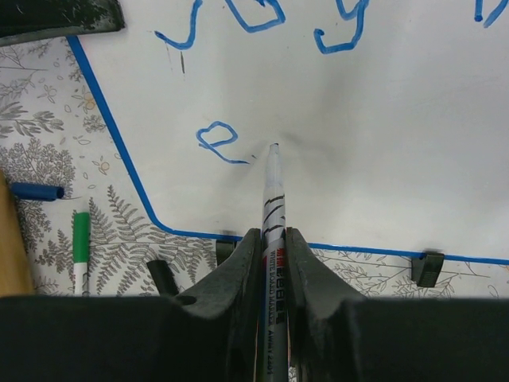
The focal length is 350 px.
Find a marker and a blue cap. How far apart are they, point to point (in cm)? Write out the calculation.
Marker: pixel (273, 340), depth ≈ 10.5 cm
Blue cap: pixel (29, 191), depth ≈ 29.4 cm
Gap across the image ≈ 21.7 cm
Depth gap = 29.4 - 10.5 = 18.9 cm
Distance = √(gap across the image² + depth gap²) = √(21.7² + 18.9²) = 28.8 cm
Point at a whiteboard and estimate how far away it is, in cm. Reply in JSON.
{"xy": [432, 111], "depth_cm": 16.6}
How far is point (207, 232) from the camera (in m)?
0.264
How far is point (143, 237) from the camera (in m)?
0.291
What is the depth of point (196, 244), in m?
0.288
